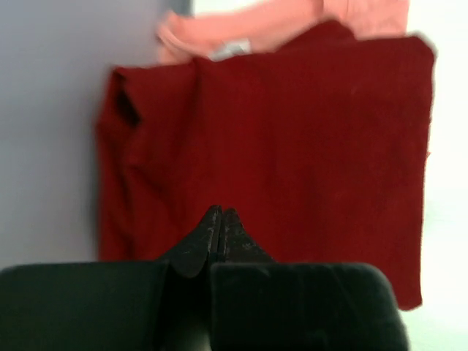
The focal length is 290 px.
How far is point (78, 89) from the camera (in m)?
0.186
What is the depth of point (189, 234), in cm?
10.1
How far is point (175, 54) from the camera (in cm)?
28.4
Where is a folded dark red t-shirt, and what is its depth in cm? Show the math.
Position in the image: (292, 146)
Edge pixels: (97, 137), (427, 156)
Apparent size = √((427 − 97)² + (156 − 137)²) = 331 px
Real size ≈ 23.3 cm
Depth = focal length × real size / apparent size = 290 × 23.3 / 331 = 20.4 cm
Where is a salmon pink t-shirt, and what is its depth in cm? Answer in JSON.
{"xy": [248, 33], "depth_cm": 26.8}
